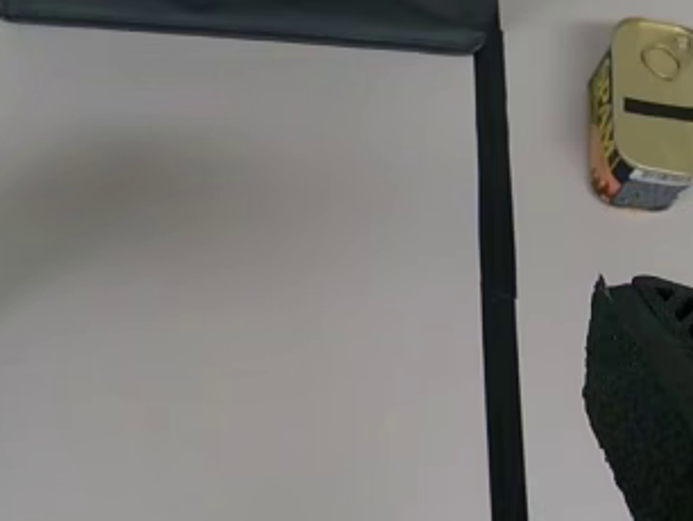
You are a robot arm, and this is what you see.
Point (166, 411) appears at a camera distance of 0.44 m.
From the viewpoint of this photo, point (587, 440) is 0.44 m away.
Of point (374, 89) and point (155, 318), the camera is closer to point (155, 318).
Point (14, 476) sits 0.42 m from the camera.
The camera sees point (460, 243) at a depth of 0.49 m.
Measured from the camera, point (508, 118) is 0.52 m away.
